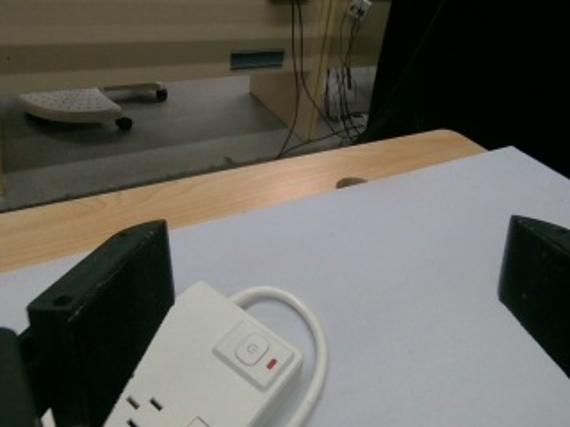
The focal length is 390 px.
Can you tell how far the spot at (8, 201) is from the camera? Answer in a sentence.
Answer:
From the lens, the spot at (8, 201) is about 1.26 meters away.
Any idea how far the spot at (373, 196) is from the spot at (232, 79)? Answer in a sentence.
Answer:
The estimated distance from the spot at (232, 79) to the spot at (373, 196) is 2.04 meters.
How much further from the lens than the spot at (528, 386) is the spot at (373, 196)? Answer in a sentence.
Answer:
Taking the spot at (528, 386) as the reference, the spot at (373, 196) is farther away by 0.14 meters.
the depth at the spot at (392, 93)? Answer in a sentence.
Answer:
The spot at (392, 93) appears at a camera distance of 1.29 meters.
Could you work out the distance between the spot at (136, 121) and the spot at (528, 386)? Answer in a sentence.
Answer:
In the real scene, the spot at (136, 121) and the spot at (528, 386) are separated by 1.79 meters, point to point.
